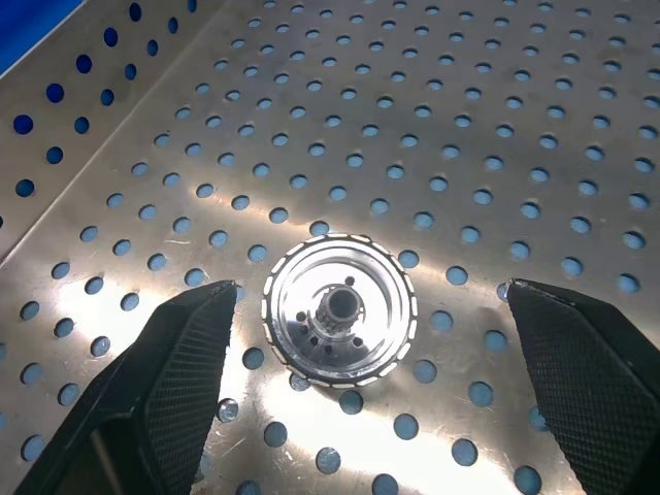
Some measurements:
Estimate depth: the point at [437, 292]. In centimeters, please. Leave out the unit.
13.0
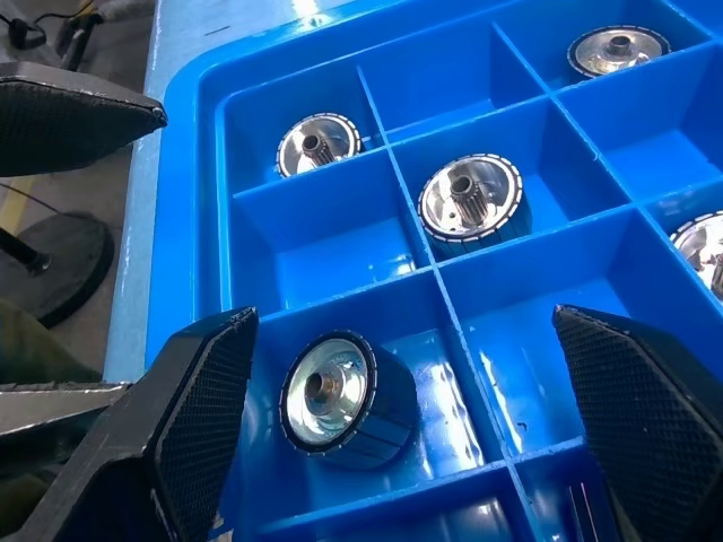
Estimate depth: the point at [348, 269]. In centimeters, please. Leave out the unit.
16.8
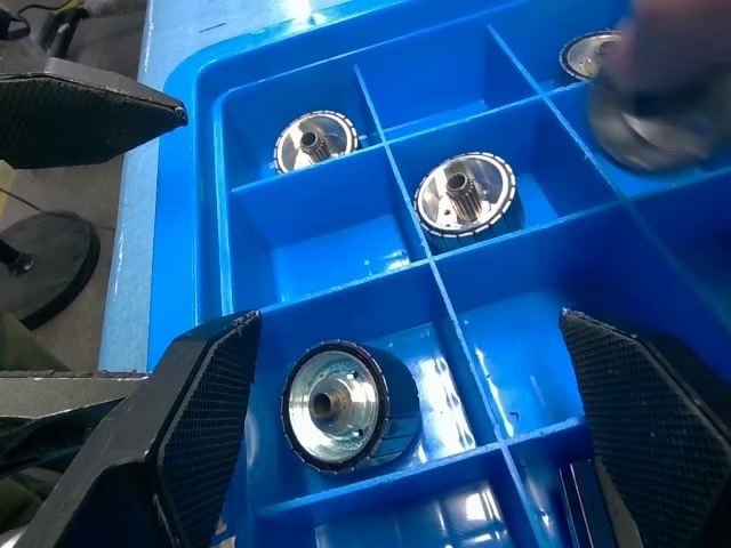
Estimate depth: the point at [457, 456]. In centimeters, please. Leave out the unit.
9.6
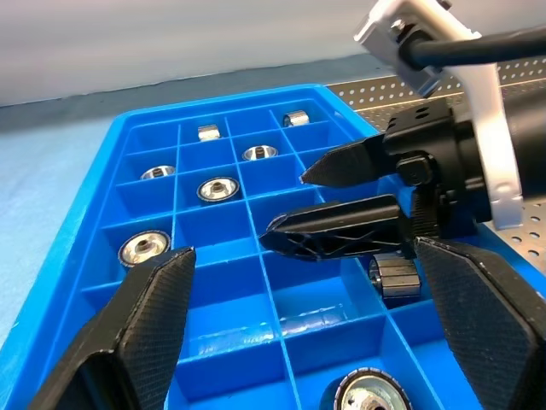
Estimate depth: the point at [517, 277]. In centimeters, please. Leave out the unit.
7.0
